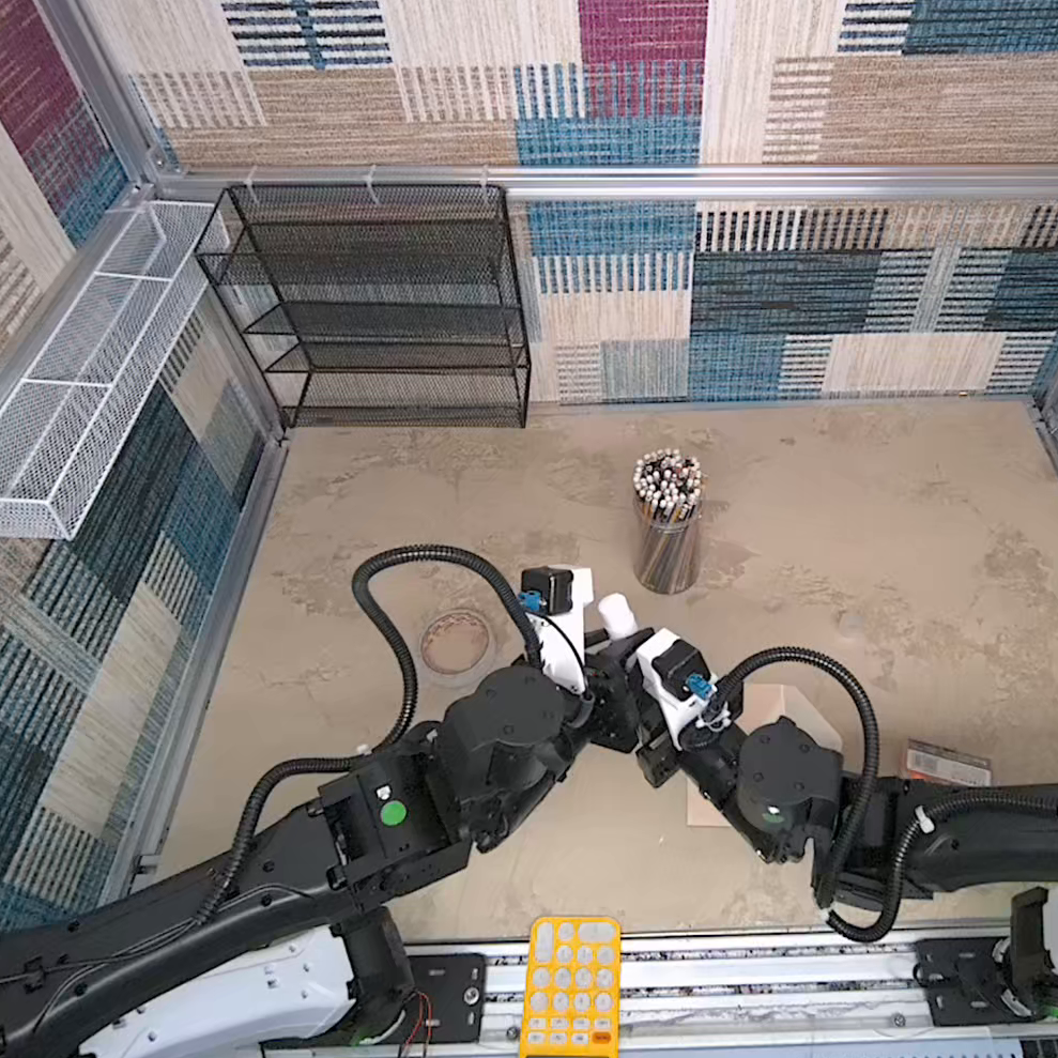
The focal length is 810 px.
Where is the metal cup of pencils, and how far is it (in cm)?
(667, 483), 89.2 cm
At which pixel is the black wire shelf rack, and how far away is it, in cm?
(358, 306), 111.5 cm
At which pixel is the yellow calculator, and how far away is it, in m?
(572, 978), 0.748 m
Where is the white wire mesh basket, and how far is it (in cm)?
(32, 472), 71.3 cm
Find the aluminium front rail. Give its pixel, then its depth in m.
(762, 1007), 0.749 m
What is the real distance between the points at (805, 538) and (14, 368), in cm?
87.5
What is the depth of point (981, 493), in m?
1.121
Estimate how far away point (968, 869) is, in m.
0.538
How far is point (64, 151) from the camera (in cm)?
82.2
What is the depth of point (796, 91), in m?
0.897
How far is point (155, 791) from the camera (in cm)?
93.4
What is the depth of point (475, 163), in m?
0.950
